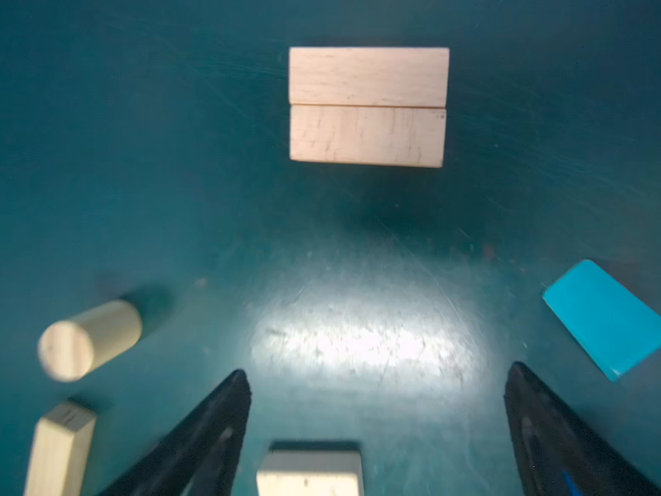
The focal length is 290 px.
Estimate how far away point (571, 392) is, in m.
0.156
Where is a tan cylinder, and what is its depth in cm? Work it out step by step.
Position in the image: (81, 341)
Edges: (78, 314), (102, 363)
Span in pixels = sqrt((102 - 78)**2 + (363 - 314)**2) = 55 px
True span ~ 2.8 cm
Depth = focal length * true span / span in pixels = 290 * 2.8 / 55 = 14.8 cm
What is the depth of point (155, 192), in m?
0.167
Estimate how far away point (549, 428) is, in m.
0.072
